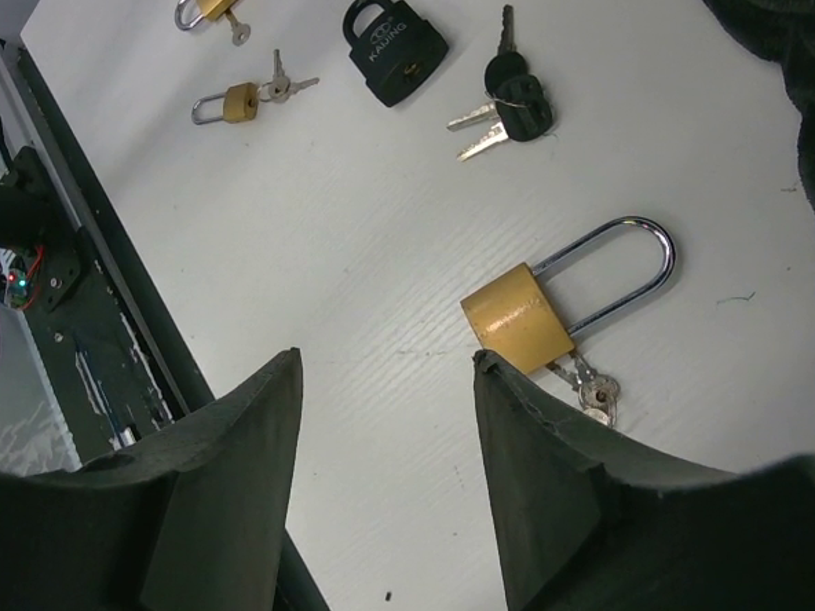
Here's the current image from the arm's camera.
State the distance between the gripper fingertips and the black cloth at (775, 8).
[1] 0.144 metres
[2] 0.222 metres
2
Which of the black padlock at (399, 50) and the larger brass padlock at (515, 324) is closer to the fingertips?
[1] the larger brass padlock
[2] the black padlock
1
